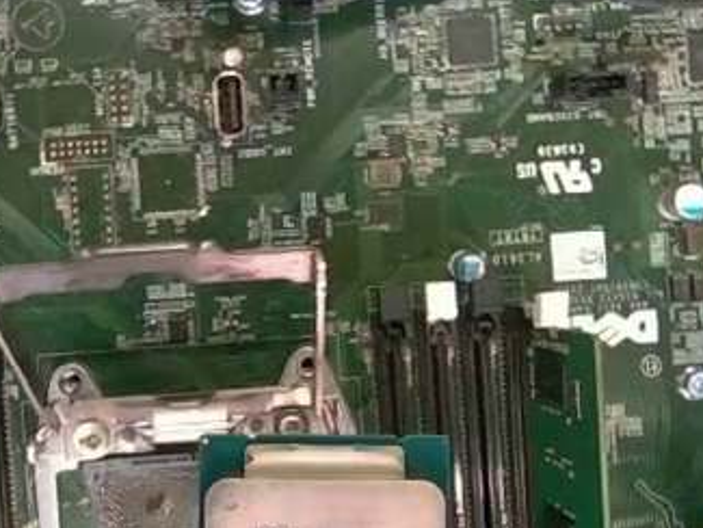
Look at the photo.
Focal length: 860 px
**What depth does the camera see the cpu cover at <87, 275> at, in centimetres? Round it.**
20 centimetres.

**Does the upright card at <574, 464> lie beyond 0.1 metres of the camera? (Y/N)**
Y.

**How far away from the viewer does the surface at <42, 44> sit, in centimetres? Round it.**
20 centimetres.

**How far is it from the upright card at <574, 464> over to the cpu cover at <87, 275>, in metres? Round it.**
0.12 metres.

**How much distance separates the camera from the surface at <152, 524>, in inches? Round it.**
8 inches.

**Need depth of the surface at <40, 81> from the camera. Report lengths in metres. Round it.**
0.20 metres.

